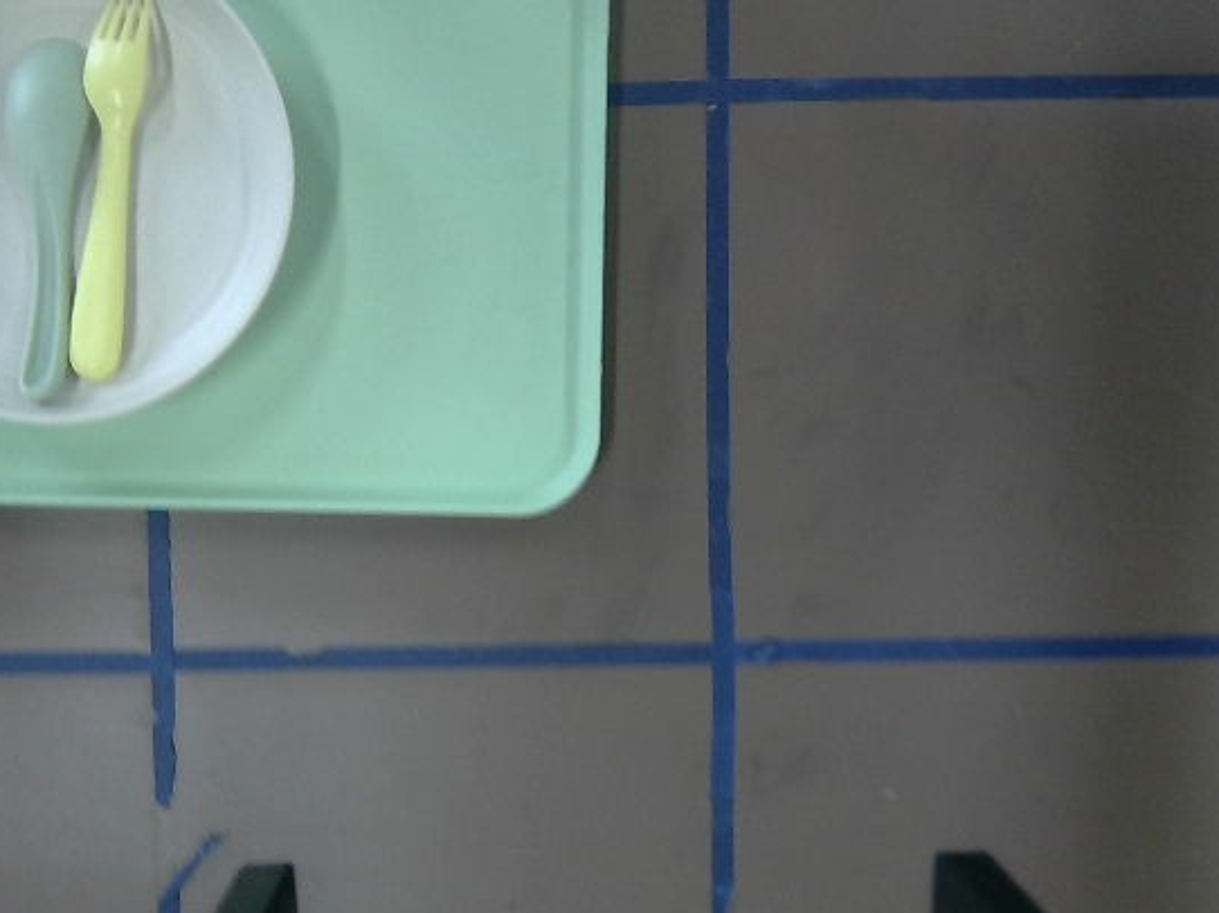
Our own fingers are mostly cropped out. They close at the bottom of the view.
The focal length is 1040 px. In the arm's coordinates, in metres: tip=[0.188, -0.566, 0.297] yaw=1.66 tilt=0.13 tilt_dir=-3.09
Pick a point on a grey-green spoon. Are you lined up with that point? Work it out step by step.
Grey-green spoon: at (48, 115)
Going straight down, the gripper lands at: (562, 654)
Offset right in the picture ≈ -0.211 m
Offset up in the picture ≈ 0.233 m
Picture right, in the arm's axes = (cos(yaw), sin(yaw)) = (cos(1.66), sin(1.66)) = (-0.089, 0.996)
Picture up, in the arm's axes = (-sin(yaw), cos(yaw)) = (-0.996, -0.089)
Move = offset right · picture right + offset up · picture up = -0.211 · (-0.089, 0.996) + 0.233 · (-0.996, -0.089) = (-0.213, -0.231) m
New position = tip + move = (0.188, -0.566) + (-0.213, -0.231) = (-0.025, -0.797) m
Length of the move = √((-0.213)² + (-0.231)²) = 0.314 m
Lined up (within 0.02 m)? 0.314 ≥ 0.02, so no
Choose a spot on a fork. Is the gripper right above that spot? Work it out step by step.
Fork: at (118, 55)
Going straight down, the gripper lands at: (562, 654)
Offset right in the picture ≈ -0.177 m
Offset up in the picture ≈ 0.252 m
Picture right, in the arm's axes = (cos(yaw), sin(yaw)) = (cos(1.66), sin(1.66)) = (-0.089, 0.996)
Picture up, in the arm's axes = (-sin(yaw), cos(yaw)) = (-0.996, -0.089)
Move = offset right · picture right + offset up · picture up = -0.177 · (-0.089, 0.996) + 0.252 · (-0.996, -0.089) = (-0.235, -0.199) m
New position = tip + move = (0.188, -0.566) + (-0.235, -0.199) = (-0.047, -0.765) m
Length of the move = √((-0.235)² + (-0.199)²) = 0.308 m
Lined up (within 0.02 m)? 0.308 ≥ 0.02, so no
